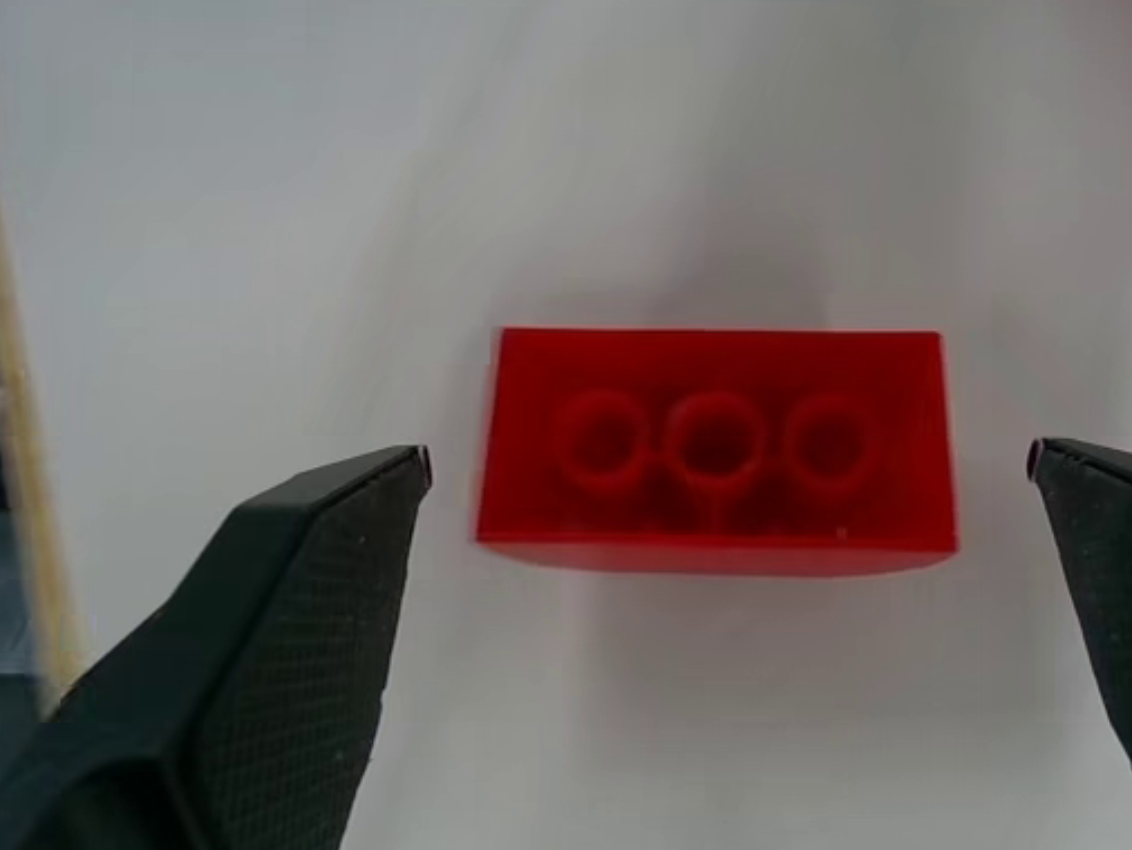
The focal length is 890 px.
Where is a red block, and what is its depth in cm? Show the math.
Position in the image: (647, 450)
Edge pixels: (489, 449), (950, 455)
Apparent size = sqrt((950 - 489)^2 + (455 - 449)^2) = 461 px
Actual size: about 6.4 cm
Distance from the camera = focal length * actual size / apparent size = 890 * 6.4 / 461 = 12.4 cm
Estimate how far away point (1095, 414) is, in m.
0.145
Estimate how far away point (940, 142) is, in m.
0.171
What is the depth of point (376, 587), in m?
0.086
